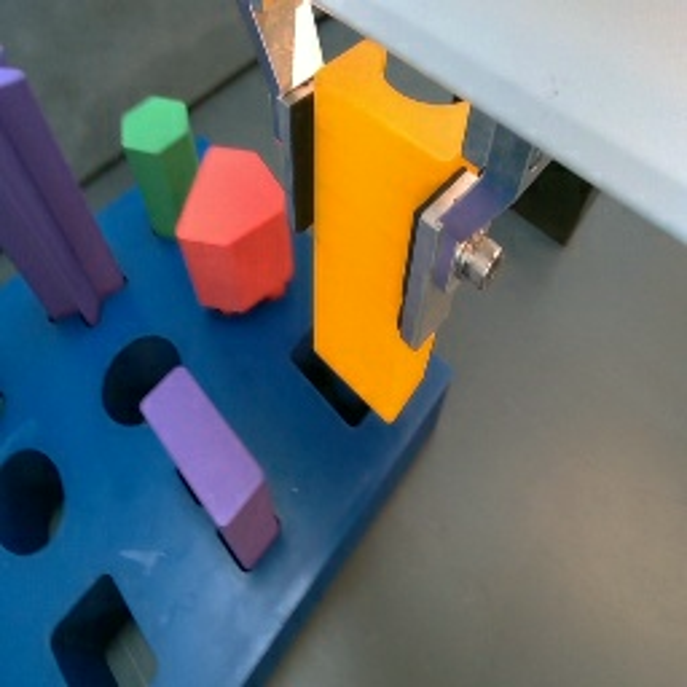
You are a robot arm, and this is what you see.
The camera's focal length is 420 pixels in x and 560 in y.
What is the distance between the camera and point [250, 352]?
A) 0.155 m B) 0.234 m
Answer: B
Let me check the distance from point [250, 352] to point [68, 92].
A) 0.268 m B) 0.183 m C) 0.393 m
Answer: A
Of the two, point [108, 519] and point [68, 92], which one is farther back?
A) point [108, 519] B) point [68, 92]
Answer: B
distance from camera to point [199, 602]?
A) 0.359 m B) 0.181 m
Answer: B
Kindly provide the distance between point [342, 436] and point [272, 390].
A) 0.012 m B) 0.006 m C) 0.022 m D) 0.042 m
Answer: D
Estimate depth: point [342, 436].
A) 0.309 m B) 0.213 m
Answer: B
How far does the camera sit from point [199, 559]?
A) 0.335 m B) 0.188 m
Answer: B
